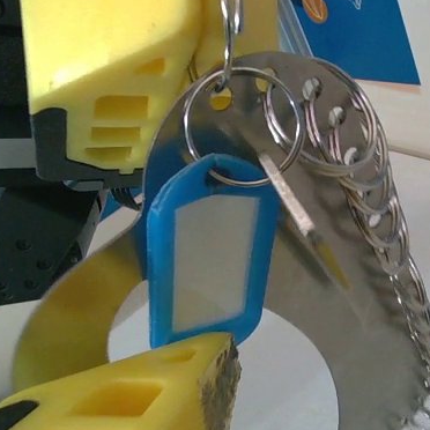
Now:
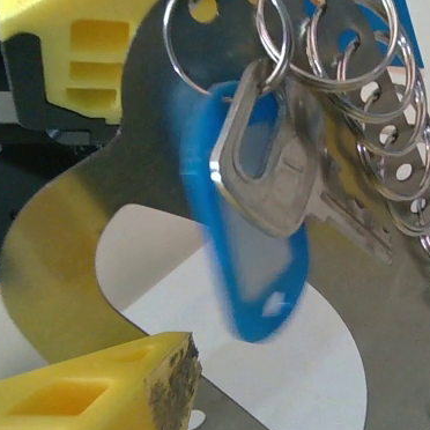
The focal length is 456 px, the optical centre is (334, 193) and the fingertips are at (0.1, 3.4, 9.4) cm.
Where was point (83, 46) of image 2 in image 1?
[105, 115]
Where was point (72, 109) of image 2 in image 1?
[89, 163]
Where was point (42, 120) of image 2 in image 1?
[59, 173]
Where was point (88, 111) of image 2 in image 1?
[104, 164]
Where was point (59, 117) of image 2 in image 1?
[76, 170]
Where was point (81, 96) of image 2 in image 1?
[99, 153]
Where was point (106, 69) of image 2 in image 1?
[124, 132]
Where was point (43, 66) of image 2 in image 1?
[66, 132]
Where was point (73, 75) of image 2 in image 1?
[93, 138]
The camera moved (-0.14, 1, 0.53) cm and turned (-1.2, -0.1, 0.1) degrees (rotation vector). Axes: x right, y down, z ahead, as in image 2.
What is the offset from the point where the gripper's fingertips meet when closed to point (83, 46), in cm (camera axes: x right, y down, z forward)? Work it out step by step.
Same point in image 1: (105, 115)
Lens distortion: small
Corrected for the turn = (105, 115) rotated by (1.2, 0.1, -0.1) degrees = (105, 106)
Parallax in y = 106 - 46 = 60 px
Pixels from centre = 106 - 193 = -87 px
Depth = (focal length * move down - pixels from centre * move ahead) / parallax = (456 * 1 - (-87) * 0.53) / 60 = (456 - (-46.11)) / 60 = 502.11 / 60 = 8.4 cm
Right of the camera = (x - centre x) * depth / focal length = (83 - 334) * 8.4 / 456 = -4.6 cm
Down from the camera = (y - centre y) * depth / focal length = (46 - 193) * 8.4 / 456 = -2.7 cm
From the fingertips = (right, down, depth) - fingertips = (-4.6, -2.7, 8.4) - (0.1, 3.4, 9.4) = (-4.7, -6.1, -1.0) cm
Between the fingers? no
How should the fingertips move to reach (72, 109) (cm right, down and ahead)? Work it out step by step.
Same point in image 1: (89, 163)
Lens distortion: small
Corrected for the turn = (89, 163) rotated by (1.2, 0.1, -0.1) degrees = (90, 154)
Parallax in y = 154 - 109 = 45 px
Pixels from centre = 154 - 193 = -39 px
Depth = (focal length * move down - pixels from centre * move ahead) / parallax = (456 * 1 - (-39) * 0.53) / 45 = (456 - (-20.67)) / 45 = 476.67 / 45 = 10.6 cm
Right of the camera = (x - centre x) * depth / focal length = (72 - 334) * 10.6 / 456 = -6.1 cm
Down from the camera = (y - centre y) * depth / focal length = (109 - 193) * 10.6 / 456 = -2.0 cm
From the fingertips = (right, down, depth) - fingertips = (-6.1, -2.0, 10.6) - (0.1, 3.4, 9.4) = (-6.2, -5.4, 1.2) cm
Between the fingers? no
